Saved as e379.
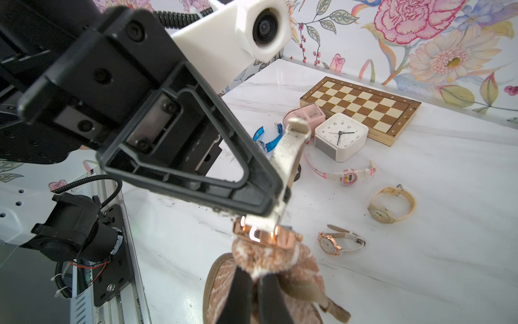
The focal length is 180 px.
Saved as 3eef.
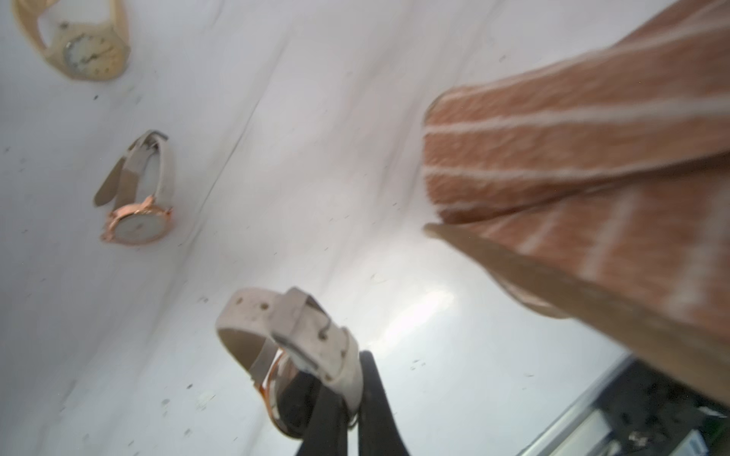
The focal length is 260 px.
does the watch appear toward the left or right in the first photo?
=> right
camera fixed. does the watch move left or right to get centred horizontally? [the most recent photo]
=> right
